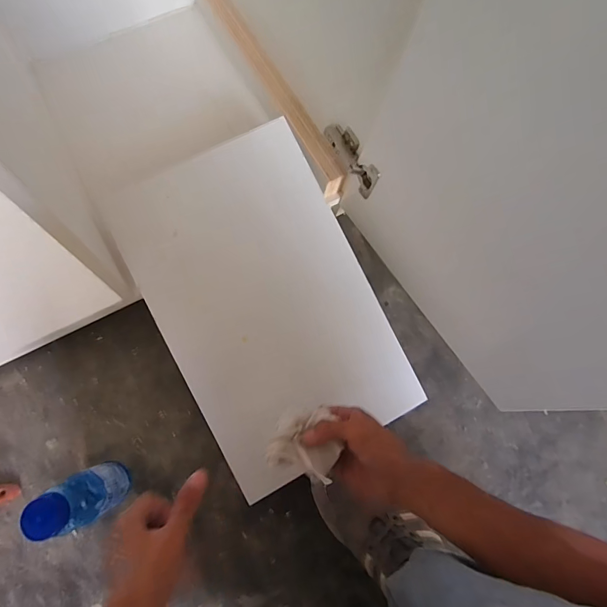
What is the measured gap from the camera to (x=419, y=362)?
660mm

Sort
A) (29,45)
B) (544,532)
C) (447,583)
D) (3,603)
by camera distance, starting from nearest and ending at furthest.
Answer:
(447,583) → (544,532) → (3,603) → (29,45)

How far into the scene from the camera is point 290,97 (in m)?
0.618

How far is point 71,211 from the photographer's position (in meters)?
0.530

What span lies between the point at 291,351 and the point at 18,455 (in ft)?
1.463

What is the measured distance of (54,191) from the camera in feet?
1.752

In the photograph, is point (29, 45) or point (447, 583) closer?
point (447, 583)

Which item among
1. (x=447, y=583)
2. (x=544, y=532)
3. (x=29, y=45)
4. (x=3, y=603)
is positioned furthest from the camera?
(x=29, y=45)

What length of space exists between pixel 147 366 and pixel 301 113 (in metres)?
0.482

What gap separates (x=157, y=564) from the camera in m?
0.316

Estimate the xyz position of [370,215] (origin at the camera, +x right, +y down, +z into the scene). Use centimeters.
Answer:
(9.6, -13.5, 59.3)

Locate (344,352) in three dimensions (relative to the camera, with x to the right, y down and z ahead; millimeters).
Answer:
(56, 75, 582)

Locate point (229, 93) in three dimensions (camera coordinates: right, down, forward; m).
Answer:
(-0.138, -0.379, 0.667)

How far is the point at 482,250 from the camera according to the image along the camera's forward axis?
0.495 metres

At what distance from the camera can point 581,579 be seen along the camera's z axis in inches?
13.39

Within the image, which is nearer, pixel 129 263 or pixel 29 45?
pixel 129 263

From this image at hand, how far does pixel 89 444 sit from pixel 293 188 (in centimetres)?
50.4

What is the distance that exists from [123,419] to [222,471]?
176 mm

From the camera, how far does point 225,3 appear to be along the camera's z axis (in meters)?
0.651

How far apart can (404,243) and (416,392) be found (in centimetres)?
22.5

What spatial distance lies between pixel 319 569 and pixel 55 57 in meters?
0.909

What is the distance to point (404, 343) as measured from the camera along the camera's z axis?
66.8cm
